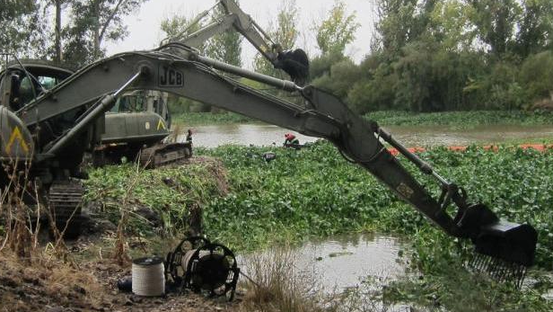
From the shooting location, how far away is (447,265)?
7472mm

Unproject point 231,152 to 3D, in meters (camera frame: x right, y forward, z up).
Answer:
(-1.41, 24.07, 0.12)

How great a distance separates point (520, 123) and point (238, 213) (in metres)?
34.5

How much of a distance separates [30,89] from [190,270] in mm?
6810

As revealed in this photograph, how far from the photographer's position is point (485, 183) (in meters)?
14.7

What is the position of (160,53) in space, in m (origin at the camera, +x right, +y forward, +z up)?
(-1.44, 9.52, 1.26)

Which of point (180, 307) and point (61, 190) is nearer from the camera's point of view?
point (180, 307)

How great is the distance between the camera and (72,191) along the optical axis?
1066 cm

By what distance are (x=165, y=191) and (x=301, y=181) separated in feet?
14.6

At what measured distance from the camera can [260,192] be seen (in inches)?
596

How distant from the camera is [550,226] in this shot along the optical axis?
1047 cm

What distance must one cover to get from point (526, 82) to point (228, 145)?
93.7 feet

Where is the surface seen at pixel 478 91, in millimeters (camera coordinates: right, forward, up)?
(12962, 50788, 4195)

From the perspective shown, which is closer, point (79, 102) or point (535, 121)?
point (79, 102)

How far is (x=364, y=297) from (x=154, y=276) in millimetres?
2300

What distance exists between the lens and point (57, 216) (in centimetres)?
1031

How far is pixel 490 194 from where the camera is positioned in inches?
518

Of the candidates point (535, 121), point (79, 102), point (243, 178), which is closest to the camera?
point (79, 102)

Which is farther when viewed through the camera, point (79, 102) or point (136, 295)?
point (79, 102)

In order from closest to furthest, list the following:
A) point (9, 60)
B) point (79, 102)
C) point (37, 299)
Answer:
point (37, 299) → point (79, 102) → point (9, 60)

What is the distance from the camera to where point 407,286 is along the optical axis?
7435 millimetres

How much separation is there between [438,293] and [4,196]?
193 inches

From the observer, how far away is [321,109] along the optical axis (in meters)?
9.01
